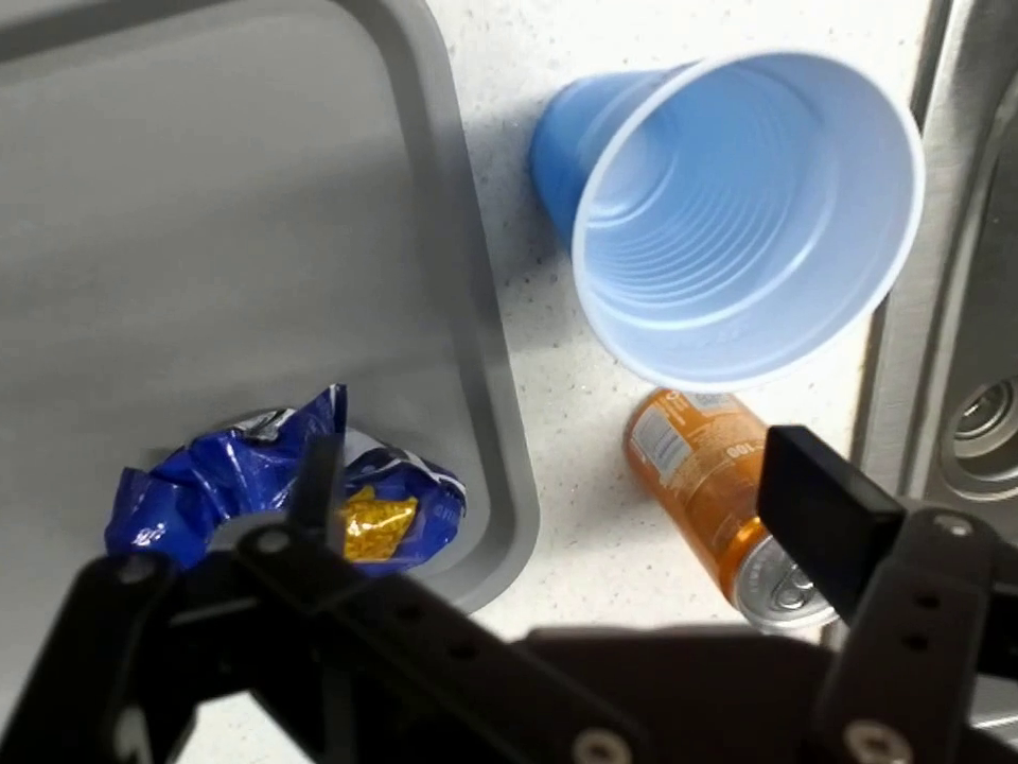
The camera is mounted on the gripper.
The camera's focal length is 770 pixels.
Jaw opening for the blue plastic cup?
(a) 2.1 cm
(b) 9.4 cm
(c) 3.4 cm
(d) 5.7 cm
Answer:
b
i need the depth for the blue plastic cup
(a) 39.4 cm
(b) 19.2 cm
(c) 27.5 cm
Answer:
c
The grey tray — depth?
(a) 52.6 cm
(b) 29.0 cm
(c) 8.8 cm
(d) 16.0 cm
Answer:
b
